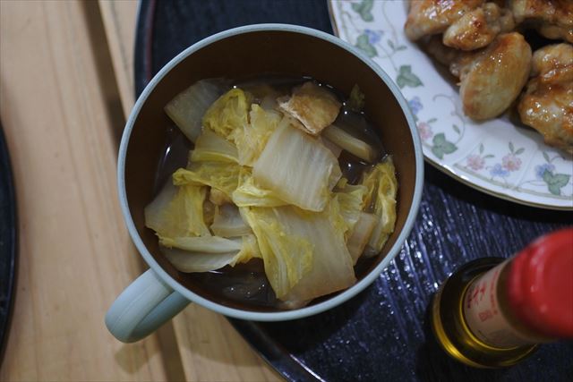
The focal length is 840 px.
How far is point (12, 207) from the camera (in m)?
0.359
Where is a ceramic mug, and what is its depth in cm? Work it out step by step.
Pixel: (240, 64)
Edge pixels: (106, 317), (361, 54)
Apparent size = sqrt((361 - 106)**2 + (317 - 54)**2) = 366 px
Physical size ~ 13.0 cm
Distance = focal length * physical size / apparent size = 840 * 13.0 / 366 = 29.8 cm
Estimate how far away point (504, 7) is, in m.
0.379
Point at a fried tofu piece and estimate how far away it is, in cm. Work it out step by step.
Pixel: (311, 107)
Edge pixels: (277, 99), (337, 114)
Apparent size = sqrt((337 - 277)**2 + (114 - 99)**2) = 62 px
Physical size ~ 2.3 cm
Distance = focal length * physical size / apparent size = 840 * 2.3 / 62 = 31.2 cm
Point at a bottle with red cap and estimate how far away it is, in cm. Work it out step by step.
Pixel: (507, 303)
Edge pixels: (440, 344), (571, 264)
Apparent size = sqrt((571 - 440)**2 + (344 - 264)**2) = 153 px
Physical size ~ 5.0 cm
Distance = focal length * physical size / apparent size = 840 * 5.0 / 153 = 27.5 cm
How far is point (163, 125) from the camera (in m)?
0.317
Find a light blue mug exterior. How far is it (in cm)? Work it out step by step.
Pixel: (170, 292)
Edge pixels: (114, 335), (385, 72)
Apparent size = sqrt((385 - 114)**2 + (335 - 72)**2) = 378 px
Physical size ~ 12.6 cm
Distance = focal length * physical size / apparent size = 840 * 12.6 / 378 = 28.0 cm
